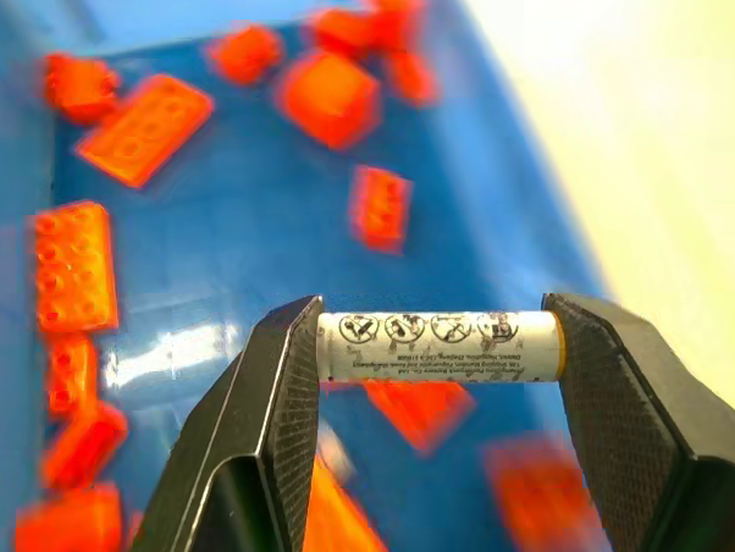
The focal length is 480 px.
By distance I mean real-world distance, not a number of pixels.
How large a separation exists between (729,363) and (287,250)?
0.629 feet

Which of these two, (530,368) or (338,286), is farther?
(338,286)

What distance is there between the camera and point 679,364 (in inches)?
2.69

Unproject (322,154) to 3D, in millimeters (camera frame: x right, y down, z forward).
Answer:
(-21, -58, 231)

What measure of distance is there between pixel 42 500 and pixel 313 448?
0.143 meters

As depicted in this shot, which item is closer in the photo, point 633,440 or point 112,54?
point 633,440

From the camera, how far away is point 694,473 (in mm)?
58

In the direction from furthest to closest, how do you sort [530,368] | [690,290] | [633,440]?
[690,290]
[530,368]
[633,440]

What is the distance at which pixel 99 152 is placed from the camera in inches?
8.79

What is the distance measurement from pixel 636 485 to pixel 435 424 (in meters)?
0.115

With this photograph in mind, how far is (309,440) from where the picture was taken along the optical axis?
80mm

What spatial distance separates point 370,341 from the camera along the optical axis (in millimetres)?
94

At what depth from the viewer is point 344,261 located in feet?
0.687

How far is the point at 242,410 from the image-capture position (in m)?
0.065

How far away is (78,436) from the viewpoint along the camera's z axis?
6.65 inches

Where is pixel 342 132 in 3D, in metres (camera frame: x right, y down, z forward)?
(-0.012, -0.068, 0.227)

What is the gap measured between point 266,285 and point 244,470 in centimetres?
15.2

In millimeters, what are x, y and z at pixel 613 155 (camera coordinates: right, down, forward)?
(117, -57, 229)

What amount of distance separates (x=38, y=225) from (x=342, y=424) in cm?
15.4

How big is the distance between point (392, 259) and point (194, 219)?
3.61 inches

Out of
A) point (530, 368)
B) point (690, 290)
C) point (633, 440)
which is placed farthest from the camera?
point (690, 290)

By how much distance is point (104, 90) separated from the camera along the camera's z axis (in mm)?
235
